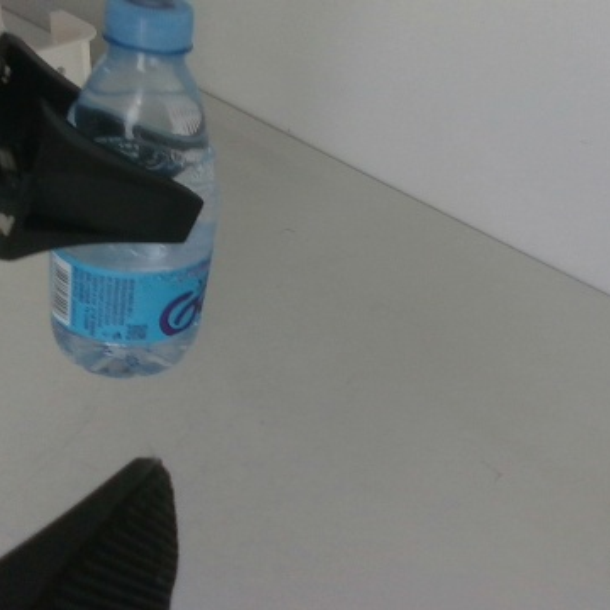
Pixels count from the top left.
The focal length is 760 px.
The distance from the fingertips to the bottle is nineteen centimetres.
